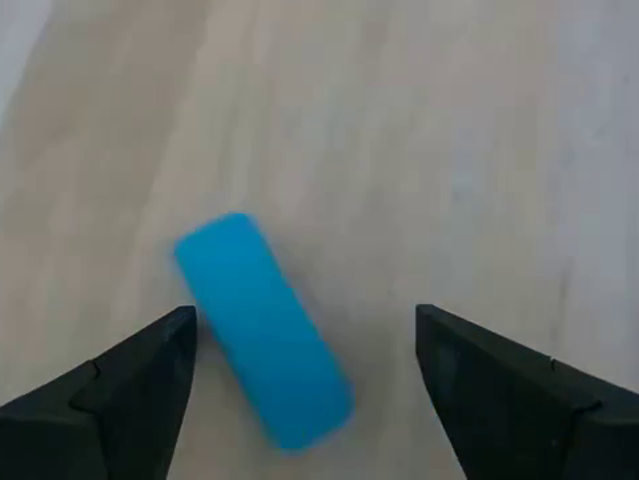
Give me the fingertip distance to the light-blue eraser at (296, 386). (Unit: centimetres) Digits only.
1.8
